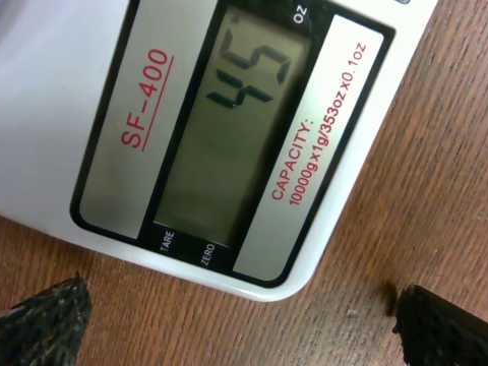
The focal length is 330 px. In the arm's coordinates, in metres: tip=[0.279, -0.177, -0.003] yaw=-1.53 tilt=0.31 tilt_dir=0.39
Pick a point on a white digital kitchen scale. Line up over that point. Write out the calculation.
White digital kitchen scale: at (178, 161)
Spot straight below the gripper: (249, 289)
Offset right in the image ≈ -0.014 m
Offset up in the image ≈ 0.042 m
Image right, in the arm's axes = (cos(yaw), sin(yaw)) = (cos(-1.53), sin(-1.53)) = (0.041, -0.999)
Image up, in the arm's axes = (-sin(yaw), cos(yaw)) = (0.999, 0.041)
Move = offset right × image right + offset up × image up = -0.014 × (0.041, -0.999) + 0.042 × (0.999, 0.041) = (0.041, 0.016) m
Goal = tip + move = (0.279, -0.177) + (0.041, 0.016) = (0.320, -0.161) m
Distance to move = √(0.041² + 0.016²) = 0.044 m
Lined up already (within 0.02 m)? 0.044 ≥ 0.02, so no
